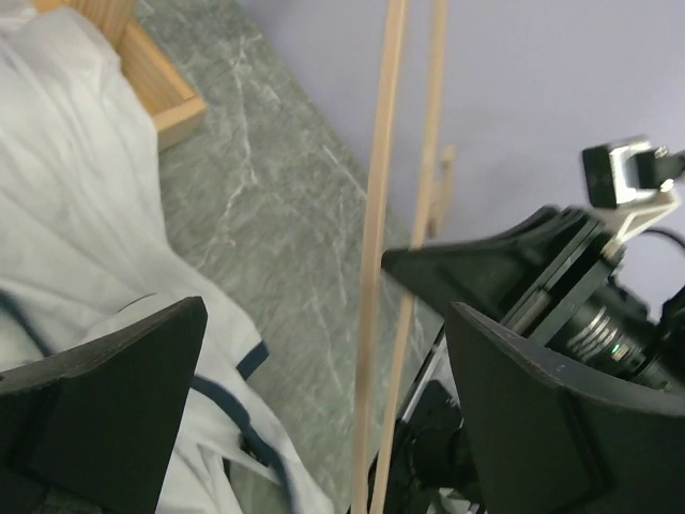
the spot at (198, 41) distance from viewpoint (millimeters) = 507
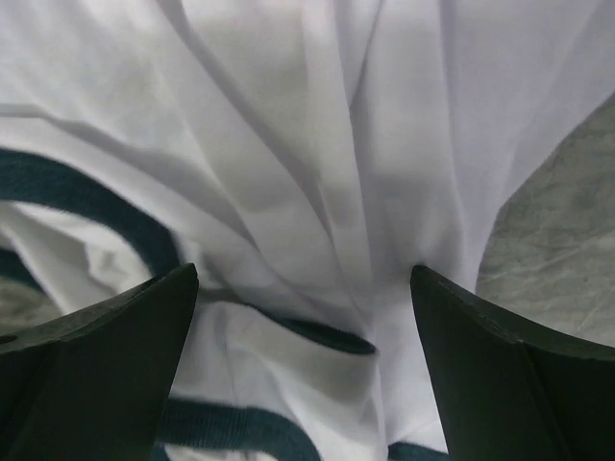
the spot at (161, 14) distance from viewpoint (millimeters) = 90
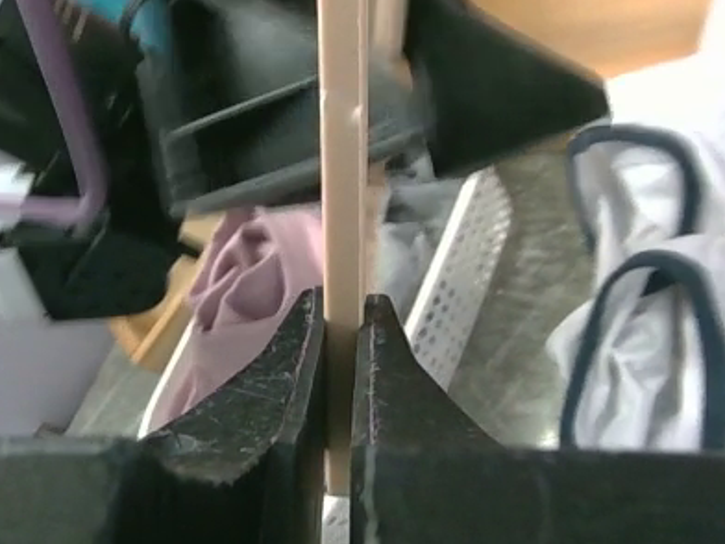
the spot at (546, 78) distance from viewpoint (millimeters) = 222
